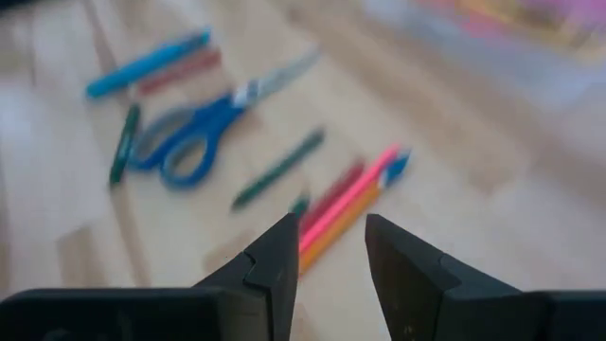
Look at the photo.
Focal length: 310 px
How far would the fingers have to move in a straight line to touch the pink pencil @ (388, 156) (centimetres)? Tell me briefly. Answer: 12.3 centimetres away.
